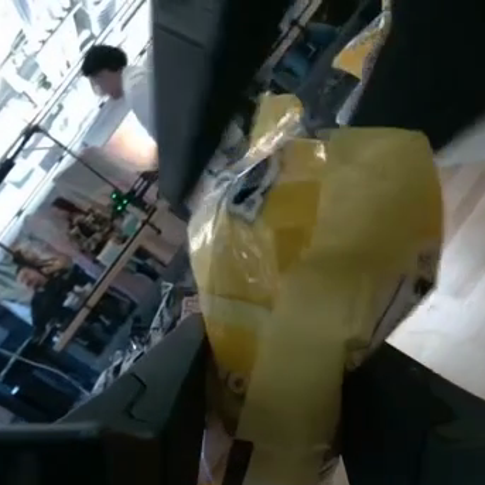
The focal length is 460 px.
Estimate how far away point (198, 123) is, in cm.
8.7
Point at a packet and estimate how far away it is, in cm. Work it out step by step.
Position in the image: (316, 228)
Endpoints: (200, 302), (417, 302)
Apparent span = 417 - 200 = 217 px
Physical span ~ 3.6 cm
Distance = focal length * physical span / apparent span = 460 * 3.6 / 217 = 7.6 cm
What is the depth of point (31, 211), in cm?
374.4
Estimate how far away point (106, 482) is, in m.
0.037
